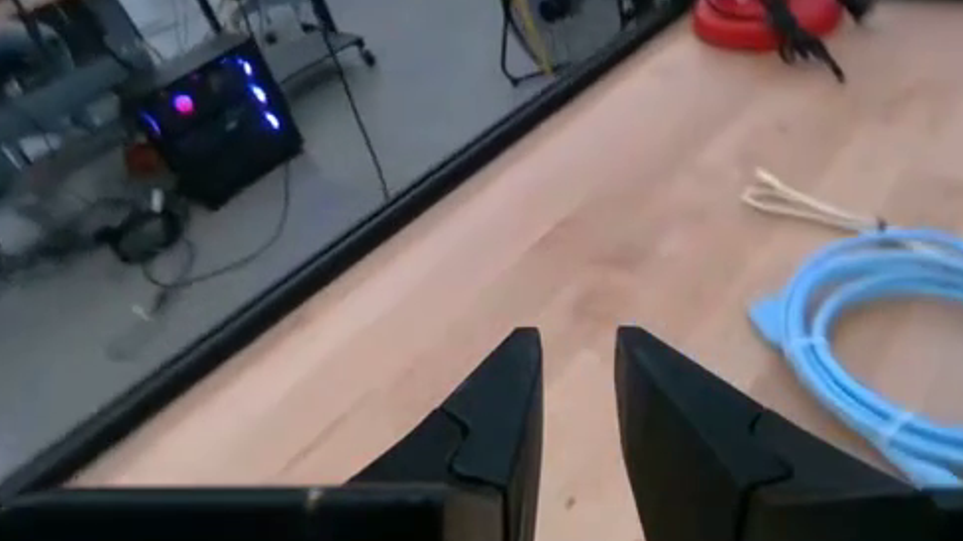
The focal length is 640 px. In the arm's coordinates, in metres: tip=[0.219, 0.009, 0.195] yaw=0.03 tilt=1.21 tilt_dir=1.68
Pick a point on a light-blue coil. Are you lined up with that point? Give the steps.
Light-blue coil: pixel (946, 339)
Spot straight below the gripper: below the picture
Error right in the picture ~ 0.179 m
Error up in the picture ~ 0.154 m
Picture right, in the arm's axes = (cos(yaw), sin(yaw)) = (cos(0.03), sin(0.03)) = (1.000, 0.030)
Picture up, in the arm's axes = (-sin(yaw), cos(yaw)) = (-0.030, 1.000)
Move = error right * picture right + error up * picture up = 0.179 * (1.000, 0.030) + 0.154 * (-0.030, 1.000) = (0.174, 0.159) m
New position = tip + move = (0.219, 0.009) + (0.174, 0.159) = (0.393, 0.168) m
Length of the move = sqrt(0.174**2 + 0.159**2) = 0.236 m
Lined up (within 0.02 m)? 0.236 >= 0.02, so no
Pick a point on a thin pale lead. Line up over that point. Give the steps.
Thin pale lead: pixel (807, 203)
Spot straight below the gripper: below the picture
Error right in the picture ~ 0.149 m
Error up in the picture ~ 0.286 m
Picture right, in the arm's axes = (cos(yaw), sin(yaw)) = (cos(0.03), sin(0.03)) = (1.000, 0.030)
Picture up, in the arm's axes = (-sin(yaw), cos(yaw)) = (-0.030, 1.000)
Move = error right * picture right + error up * picture up = 0.149 * (1.000, 0.030) + 0.286 * (-0.030, 1.000) = (0.140, 0.290) m
New position = tip + move = (0.219, 0.009) + (0.140, 0.290) = (0.359, 0.299) m
Length of the move = sqrt(0.140**2 + 0.290**2) = 0.322 m
Already lined up (within 0.02 m)? 0.322 >= 0.02, so no
